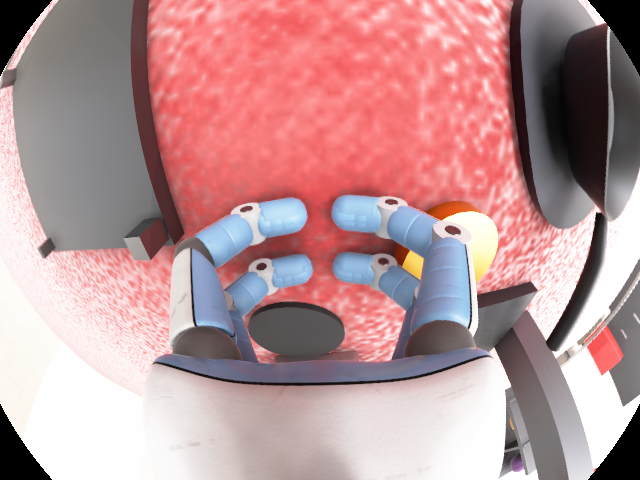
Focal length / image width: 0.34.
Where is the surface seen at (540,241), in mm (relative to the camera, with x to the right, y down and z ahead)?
(212, 1, 131)

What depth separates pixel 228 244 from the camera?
8.7cm

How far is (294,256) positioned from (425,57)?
132mm

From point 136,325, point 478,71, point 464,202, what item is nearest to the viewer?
point 478,71

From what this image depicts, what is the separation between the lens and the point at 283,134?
0.094 m

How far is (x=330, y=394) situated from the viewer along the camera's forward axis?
0.088ft

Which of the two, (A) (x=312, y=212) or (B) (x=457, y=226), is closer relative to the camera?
(B) (x=457, y=226)

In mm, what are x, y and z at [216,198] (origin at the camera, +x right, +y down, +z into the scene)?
(-59, -23, 112)

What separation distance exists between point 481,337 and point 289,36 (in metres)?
0.310

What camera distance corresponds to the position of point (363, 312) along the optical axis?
0.548 ft

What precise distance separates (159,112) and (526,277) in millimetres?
340

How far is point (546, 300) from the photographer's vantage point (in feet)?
0.634

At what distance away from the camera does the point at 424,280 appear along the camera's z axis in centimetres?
6.1

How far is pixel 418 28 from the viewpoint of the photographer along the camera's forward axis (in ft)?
0.199

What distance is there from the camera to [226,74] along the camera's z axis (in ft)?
0.246

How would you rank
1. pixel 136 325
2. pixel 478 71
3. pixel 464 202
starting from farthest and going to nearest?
pixel 136 325 → pixel 464 202 → pixel 478 71

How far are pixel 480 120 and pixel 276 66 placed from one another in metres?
0.110

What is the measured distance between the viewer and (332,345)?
18.6 cm

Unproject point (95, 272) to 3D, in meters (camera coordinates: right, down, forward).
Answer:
(-0.257, 0.037, 0.150)

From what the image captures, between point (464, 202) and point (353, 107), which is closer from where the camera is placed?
point (353, 107)

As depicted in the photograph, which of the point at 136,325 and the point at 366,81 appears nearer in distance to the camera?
the point at 366,81

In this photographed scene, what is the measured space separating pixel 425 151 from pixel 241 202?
10.3 centimetres

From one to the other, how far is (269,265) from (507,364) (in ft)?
1.040
